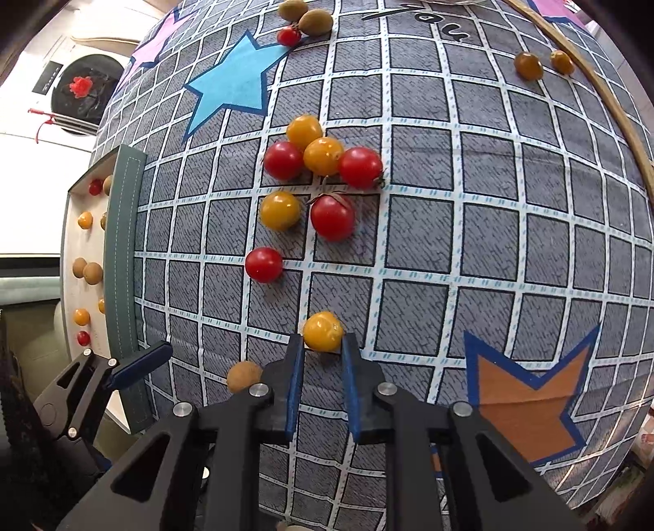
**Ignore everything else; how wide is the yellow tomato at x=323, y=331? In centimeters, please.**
About 1.9 cm.

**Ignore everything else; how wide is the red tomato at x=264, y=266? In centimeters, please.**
About 2.0 cm.

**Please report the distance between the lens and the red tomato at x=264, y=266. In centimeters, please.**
About 12.8 cm.

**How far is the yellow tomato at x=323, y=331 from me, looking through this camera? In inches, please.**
About 4.6 in.

